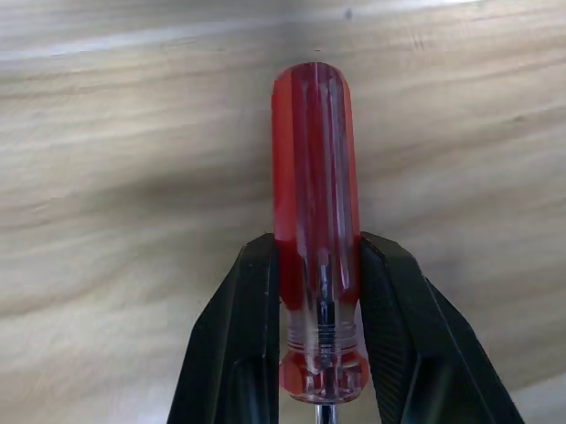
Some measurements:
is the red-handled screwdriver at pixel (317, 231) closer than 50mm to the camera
No
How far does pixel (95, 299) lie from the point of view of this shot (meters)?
Depth: 0.10m.
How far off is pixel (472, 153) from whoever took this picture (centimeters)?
It's about 12cm away.
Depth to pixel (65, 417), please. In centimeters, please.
The camera is 10cm from pixel (65, 417).
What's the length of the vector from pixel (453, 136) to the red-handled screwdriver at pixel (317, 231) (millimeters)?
I'd say 66mm.
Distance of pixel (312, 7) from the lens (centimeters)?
I'd estimate 12cm.
